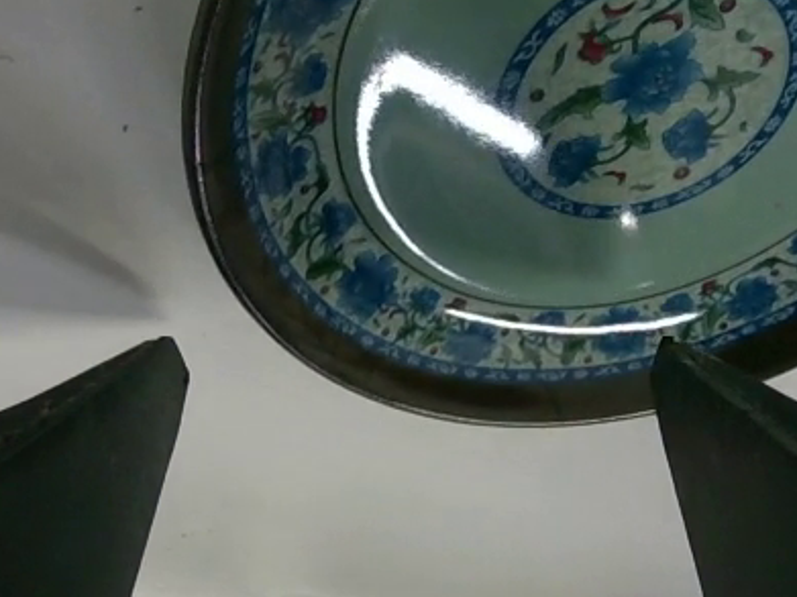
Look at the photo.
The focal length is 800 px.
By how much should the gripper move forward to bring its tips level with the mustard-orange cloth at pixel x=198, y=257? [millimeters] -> No mustard-orange cloth in view.
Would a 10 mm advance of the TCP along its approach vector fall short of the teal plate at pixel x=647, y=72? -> Yes.
